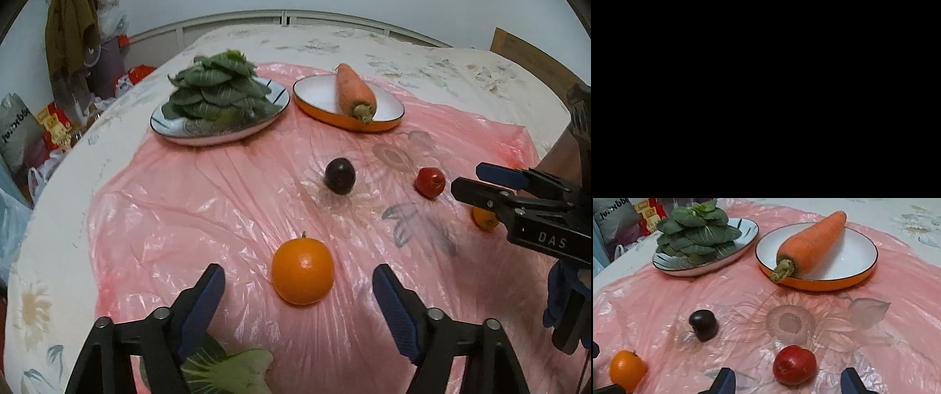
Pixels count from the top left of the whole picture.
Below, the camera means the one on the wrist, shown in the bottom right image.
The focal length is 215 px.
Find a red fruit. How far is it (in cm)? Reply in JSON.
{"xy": [794, 366], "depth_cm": 15.7}
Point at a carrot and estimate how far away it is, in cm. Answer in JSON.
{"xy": [812, 242], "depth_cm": 24.8}
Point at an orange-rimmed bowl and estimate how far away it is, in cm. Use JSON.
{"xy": [850, 263], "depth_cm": 26.9}
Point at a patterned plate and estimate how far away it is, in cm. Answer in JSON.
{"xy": [746, 230], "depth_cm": 34.7}
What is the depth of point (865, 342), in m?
0.189
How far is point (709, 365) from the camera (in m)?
0.182
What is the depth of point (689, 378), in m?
0.172
